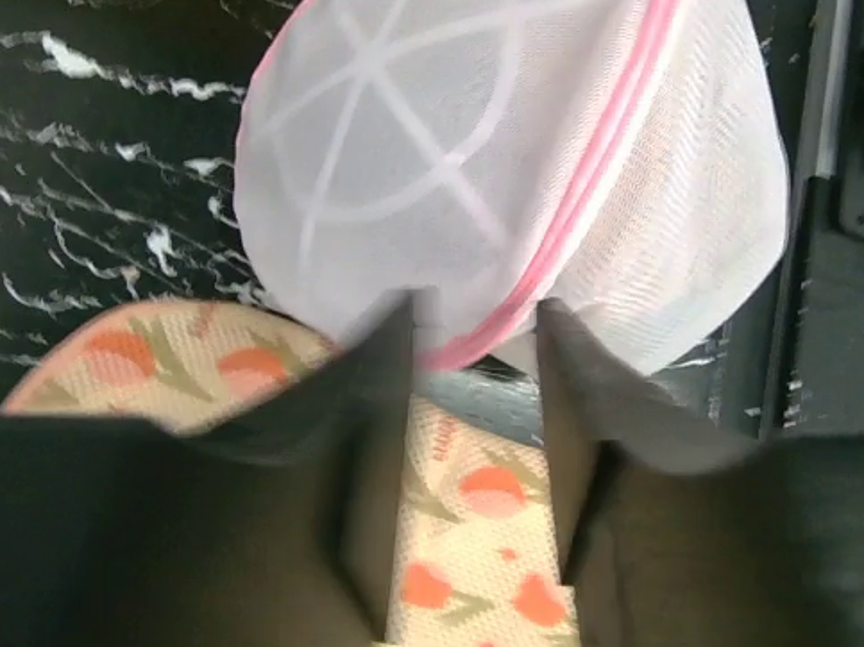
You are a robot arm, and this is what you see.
The laundry bag seen at x=512, y=109 — how far ahead of the fingertips along the approach axis? 5 cm
